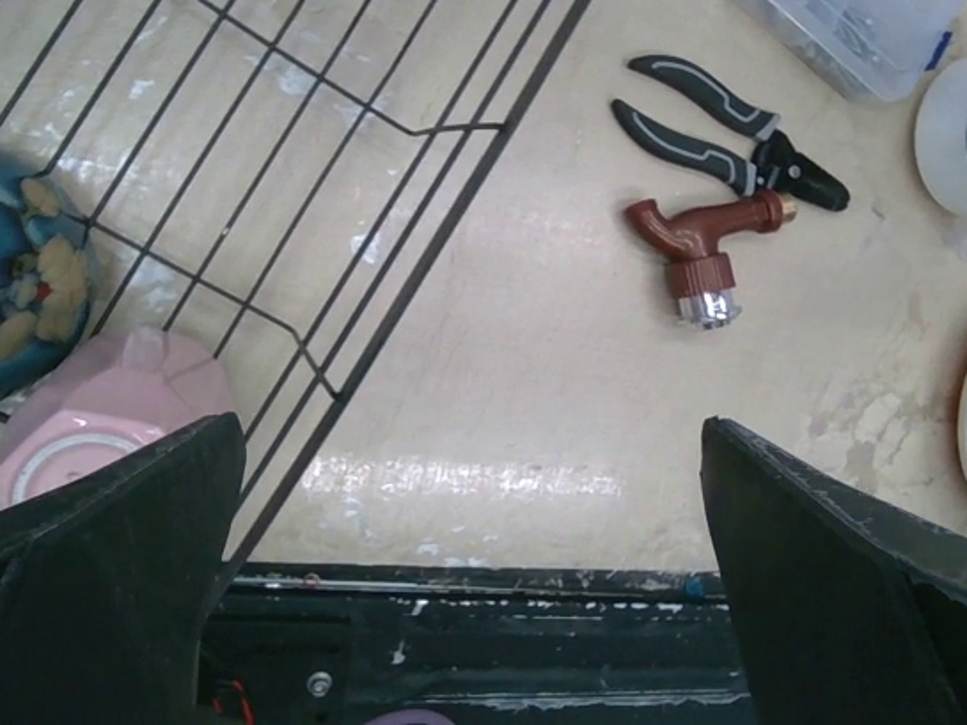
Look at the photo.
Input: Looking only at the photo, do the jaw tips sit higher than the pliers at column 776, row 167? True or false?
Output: False.
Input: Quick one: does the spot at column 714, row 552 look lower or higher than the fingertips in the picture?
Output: Lower.
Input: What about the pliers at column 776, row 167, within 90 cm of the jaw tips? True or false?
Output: True.
